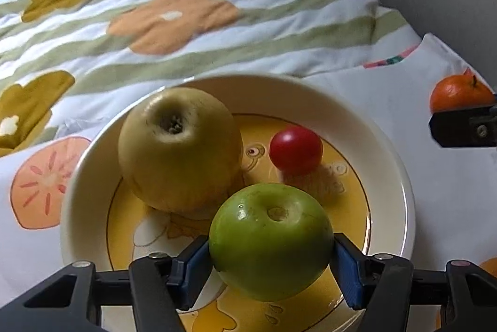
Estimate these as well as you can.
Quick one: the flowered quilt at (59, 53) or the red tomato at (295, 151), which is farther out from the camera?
That's the flowered quilt.
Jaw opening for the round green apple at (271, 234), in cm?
Maybe 4.6 centimeters.
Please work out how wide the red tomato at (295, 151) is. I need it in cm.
Something like 3.2 centimeters.
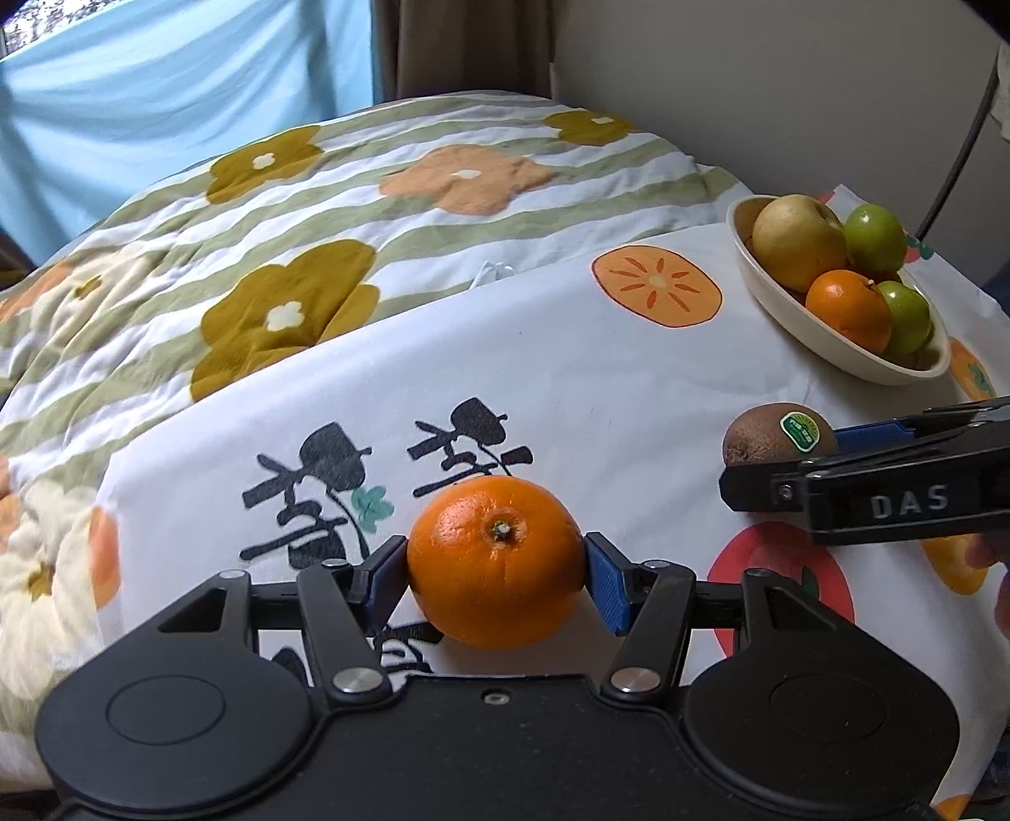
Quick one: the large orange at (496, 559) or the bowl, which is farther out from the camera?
That's the bowl.
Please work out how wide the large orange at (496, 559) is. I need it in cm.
Something like 5.1 centimeters.
